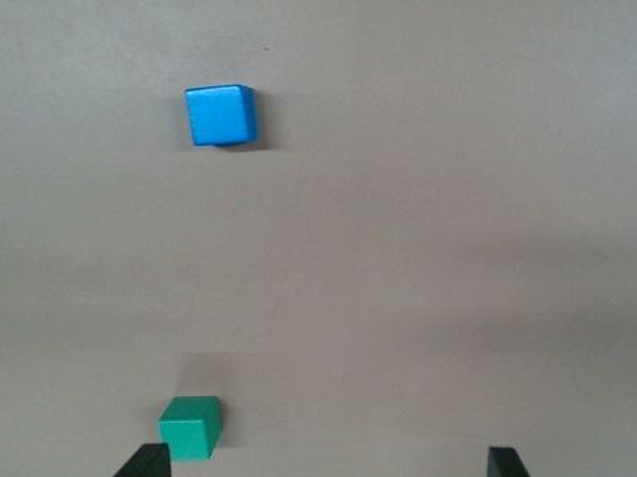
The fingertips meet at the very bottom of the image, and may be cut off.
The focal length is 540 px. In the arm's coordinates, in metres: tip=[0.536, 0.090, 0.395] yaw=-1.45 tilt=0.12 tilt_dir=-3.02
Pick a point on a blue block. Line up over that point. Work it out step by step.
Blue block: pixel (223, 109)
Where the gripper would land: (355, 232)
Offset right in the picture ≈ -0.113 m
Offset up in the picture ≈ 0.122 m
Picture right, in the arm's axes = (cos(yaw), sin(yaw)) = (cos(-1.45), sin(-1.45)) = (0.121, -0.993)
Picture up, in the arm's axes = (-sin(yaw), cos(yaw)) = (0.993, 0.121)
Move = offset right × picture right + offset up × picture up = -0.113 × (0.121, -0.993) + 0.122 × (0.993, 0.121) = (0.107, 0.127) m
New position = tip + move = (0.536, 0.090) + (0.107, 0.127) = (0.643, 0.217) m
Length of the move = √(0.107² + 0.127²) = 0.166 m
Lined up to begin with (within 0.02 m)? 0.166 ≥ 0.02, so no
